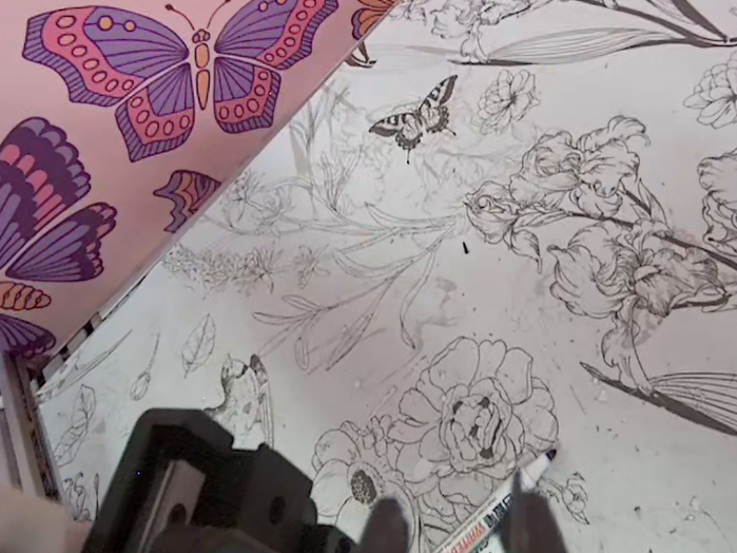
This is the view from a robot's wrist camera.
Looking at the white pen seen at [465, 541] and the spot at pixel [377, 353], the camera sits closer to the white pen seen at [465, 541].
